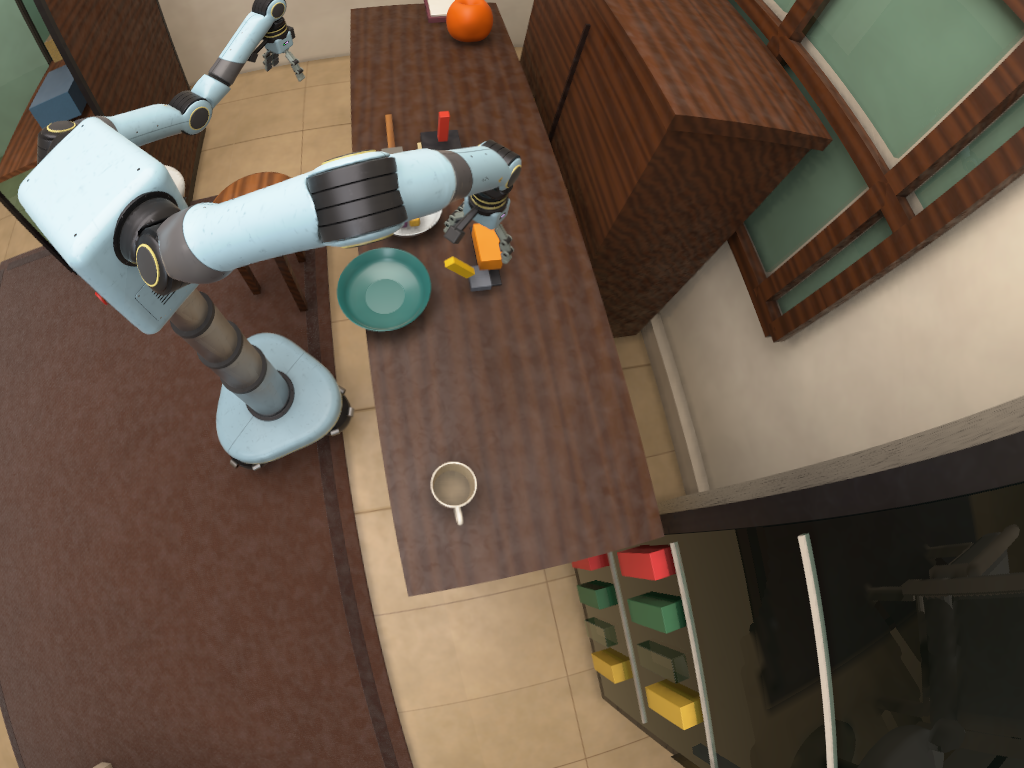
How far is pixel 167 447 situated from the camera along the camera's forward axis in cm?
177.8

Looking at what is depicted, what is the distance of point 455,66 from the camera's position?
1.449 m

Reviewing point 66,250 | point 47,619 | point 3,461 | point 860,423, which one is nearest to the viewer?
point 66,250

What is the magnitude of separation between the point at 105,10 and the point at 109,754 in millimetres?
3112

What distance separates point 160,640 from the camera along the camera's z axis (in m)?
1.522

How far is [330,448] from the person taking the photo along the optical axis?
190.9cm

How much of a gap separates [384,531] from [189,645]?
100.9cm

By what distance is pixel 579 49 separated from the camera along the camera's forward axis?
125.2 centimetres

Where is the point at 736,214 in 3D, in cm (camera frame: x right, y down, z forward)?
(69.6, -52.5, 137.4)

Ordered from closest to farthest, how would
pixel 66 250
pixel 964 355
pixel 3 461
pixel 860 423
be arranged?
pixel 66 250
pixel 964 355
pixel 860 423
pixel 3 461

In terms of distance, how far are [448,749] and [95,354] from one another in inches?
94.67

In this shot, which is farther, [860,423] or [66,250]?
[860,423]

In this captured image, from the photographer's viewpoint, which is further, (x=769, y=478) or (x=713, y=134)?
(x=769, y=478)

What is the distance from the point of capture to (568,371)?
1.167 meters

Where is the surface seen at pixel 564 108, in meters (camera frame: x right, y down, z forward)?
(0.175, -0.920, 1.482)

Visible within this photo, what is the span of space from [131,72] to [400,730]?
2.914 metres

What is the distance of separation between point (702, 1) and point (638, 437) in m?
1.335

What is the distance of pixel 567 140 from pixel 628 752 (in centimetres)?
244.9

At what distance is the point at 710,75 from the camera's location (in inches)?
38.51

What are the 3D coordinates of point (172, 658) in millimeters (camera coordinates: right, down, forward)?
(-1413, 1143, 1510)

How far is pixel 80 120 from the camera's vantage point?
2.051 feet

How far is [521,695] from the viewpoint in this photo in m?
1.746

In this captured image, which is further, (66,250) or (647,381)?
(647,381)
